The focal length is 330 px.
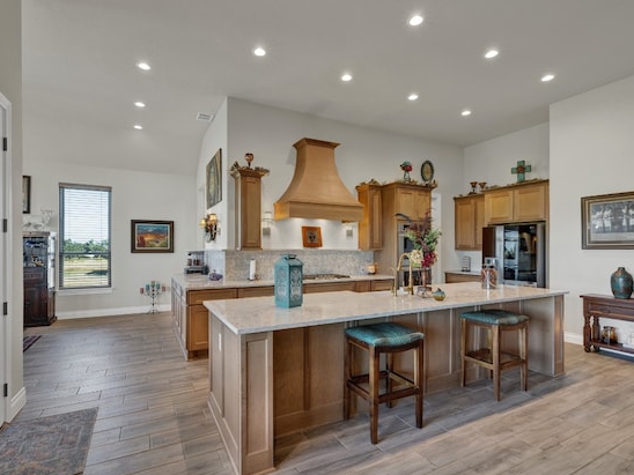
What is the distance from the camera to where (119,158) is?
6465 mm

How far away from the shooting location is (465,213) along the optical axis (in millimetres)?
6825

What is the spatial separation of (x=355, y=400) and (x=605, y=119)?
16.2 feet

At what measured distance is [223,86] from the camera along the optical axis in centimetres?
442

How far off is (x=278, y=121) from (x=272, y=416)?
168 inches

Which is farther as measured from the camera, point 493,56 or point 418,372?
point 493,56

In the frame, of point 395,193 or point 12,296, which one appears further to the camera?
point 395,193

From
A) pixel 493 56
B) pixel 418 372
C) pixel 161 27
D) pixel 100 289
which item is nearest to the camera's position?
pixel 418 372

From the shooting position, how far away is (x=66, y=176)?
628 centimetres

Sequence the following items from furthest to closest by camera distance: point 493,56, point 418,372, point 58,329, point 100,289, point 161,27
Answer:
point 100,289, point 58,329, point 493,56, point 161,27, point 418,372

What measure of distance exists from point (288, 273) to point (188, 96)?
11.9ft

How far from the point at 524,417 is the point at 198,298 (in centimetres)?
355

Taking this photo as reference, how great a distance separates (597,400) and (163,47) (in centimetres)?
548

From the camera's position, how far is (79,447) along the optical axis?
2.24 metres

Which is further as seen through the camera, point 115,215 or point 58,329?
point 115,215

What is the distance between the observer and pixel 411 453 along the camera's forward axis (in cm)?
222

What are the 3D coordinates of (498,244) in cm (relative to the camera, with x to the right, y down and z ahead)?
(316, 12, 587)

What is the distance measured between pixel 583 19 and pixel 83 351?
22.2 ft

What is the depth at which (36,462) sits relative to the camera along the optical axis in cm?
206

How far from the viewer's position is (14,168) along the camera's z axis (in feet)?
8.90

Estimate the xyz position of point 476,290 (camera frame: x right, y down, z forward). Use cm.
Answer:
(170, 57, 359)

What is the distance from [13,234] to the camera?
2.68 m

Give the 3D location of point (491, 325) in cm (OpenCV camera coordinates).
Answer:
(157, 79, 302)
